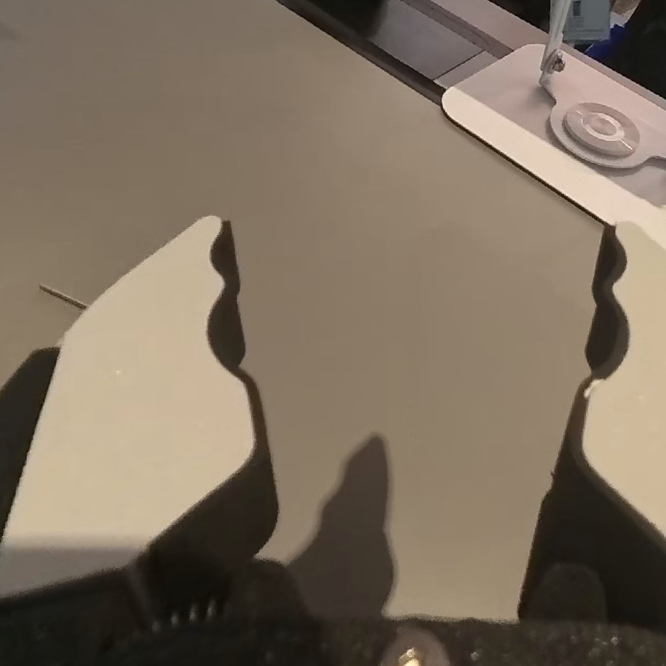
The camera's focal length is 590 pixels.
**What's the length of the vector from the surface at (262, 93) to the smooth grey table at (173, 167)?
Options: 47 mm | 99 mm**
99 mm

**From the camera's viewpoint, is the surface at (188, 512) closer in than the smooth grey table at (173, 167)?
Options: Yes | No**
Yes

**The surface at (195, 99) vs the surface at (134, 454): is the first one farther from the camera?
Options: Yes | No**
Yes

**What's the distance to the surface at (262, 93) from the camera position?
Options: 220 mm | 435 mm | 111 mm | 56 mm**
435 mm

